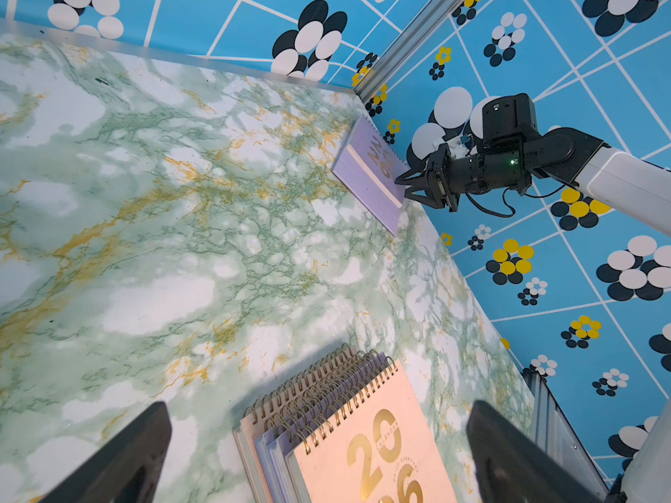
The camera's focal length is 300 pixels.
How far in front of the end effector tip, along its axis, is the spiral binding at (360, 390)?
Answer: 0.121m.
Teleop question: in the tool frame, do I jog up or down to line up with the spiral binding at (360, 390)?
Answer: Down.
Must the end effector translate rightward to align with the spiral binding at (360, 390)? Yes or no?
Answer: Yes.
